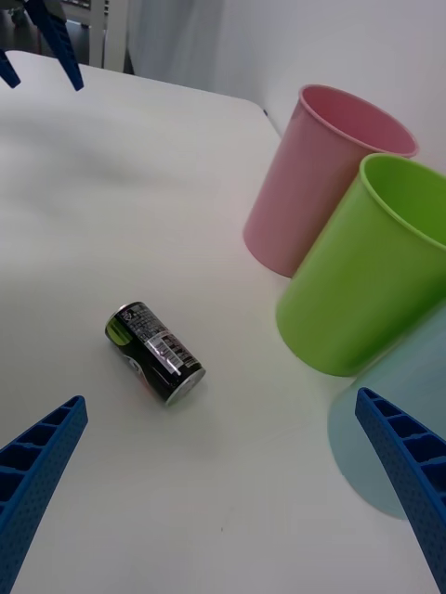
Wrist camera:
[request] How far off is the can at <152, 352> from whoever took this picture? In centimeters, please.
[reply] Estimated at 35.4 centimeters.
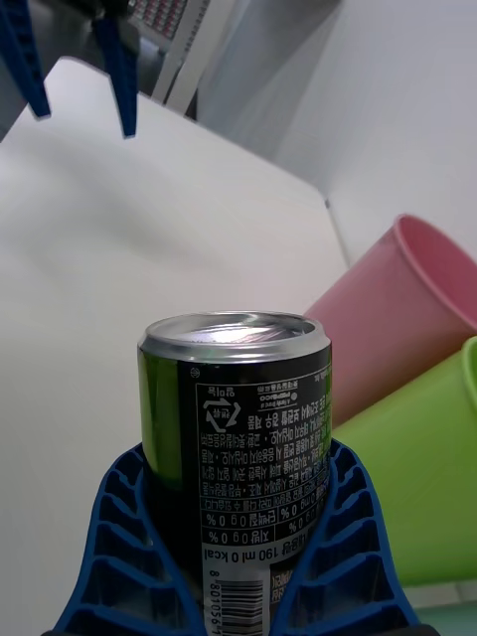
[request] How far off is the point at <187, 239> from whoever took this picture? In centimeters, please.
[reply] Estimated at 55.6 centimeters.
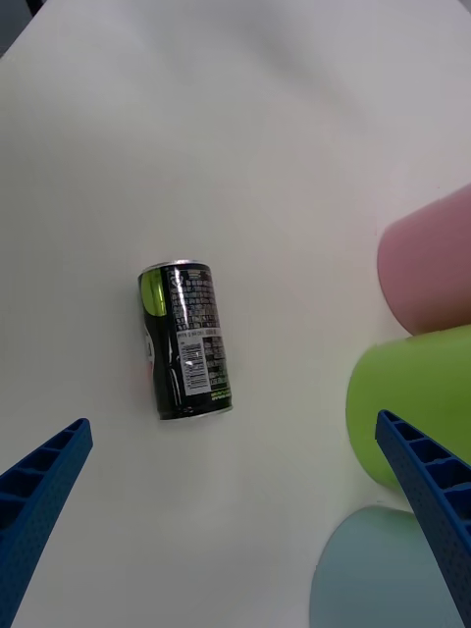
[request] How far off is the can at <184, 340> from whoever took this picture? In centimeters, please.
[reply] Estimated at 24.9 centimeters.
